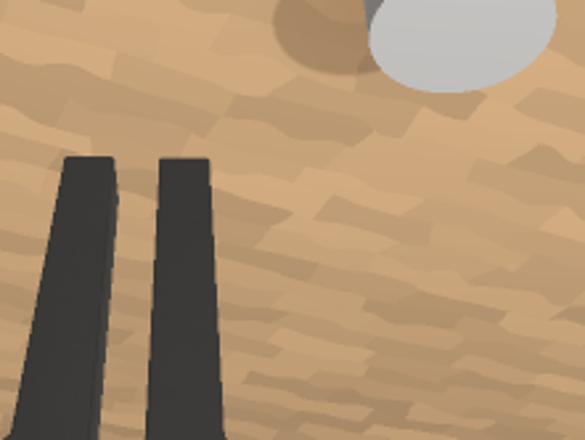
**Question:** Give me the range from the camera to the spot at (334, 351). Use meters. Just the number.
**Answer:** 0.441

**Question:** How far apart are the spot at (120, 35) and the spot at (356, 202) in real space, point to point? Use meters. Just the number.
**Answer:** 0.111

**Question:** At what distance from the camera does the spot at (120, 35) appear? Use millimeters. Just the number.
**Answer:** 281

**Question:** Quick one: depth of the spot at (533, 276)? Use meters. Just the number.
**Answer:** 0.397

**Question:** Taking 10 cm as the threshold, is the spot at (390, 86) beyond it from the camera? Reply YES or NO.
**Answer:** YES.

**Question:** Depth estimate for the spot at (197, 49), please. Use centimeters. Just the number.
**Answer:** 28.7

